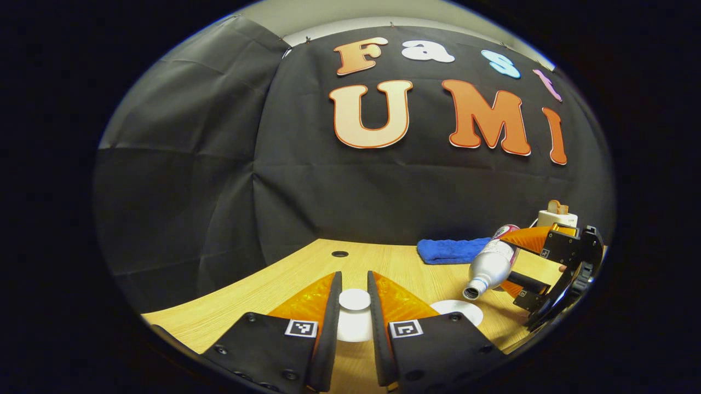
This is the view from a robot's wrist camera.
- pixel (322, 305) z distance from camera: 9.0cm.
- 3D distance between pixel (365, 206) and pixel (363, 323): 61.1cm.
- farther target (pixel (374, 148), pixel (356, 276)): Pixel (374, 148).
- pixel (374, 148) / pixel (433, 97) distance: 34.3cm.
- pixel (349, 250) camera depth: 63.9cm.
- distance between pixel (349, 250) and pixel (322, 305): 56.8cm.
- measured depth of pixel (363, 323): 7.8cm.
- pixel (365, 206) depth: 68.4cm.
